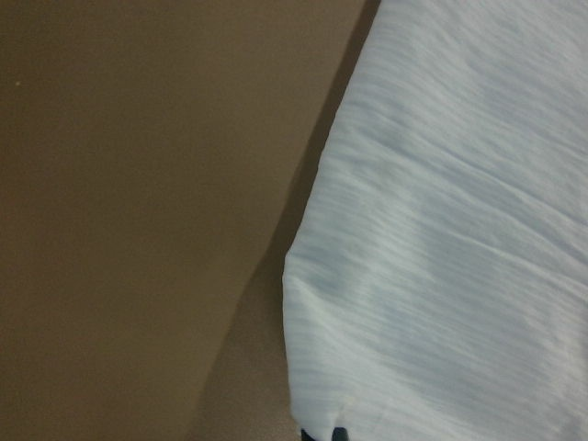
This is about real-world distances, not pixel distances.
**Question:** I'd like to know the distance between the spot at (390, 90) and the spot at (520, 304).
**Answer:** 11.5 cm

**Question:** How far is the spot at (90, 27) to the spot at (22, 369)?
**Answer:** 14.5 cm

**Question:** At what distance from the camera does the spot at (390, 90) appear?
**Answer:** 18.6 cm

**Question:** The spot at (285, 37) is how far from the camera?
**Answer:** 18.4 cm

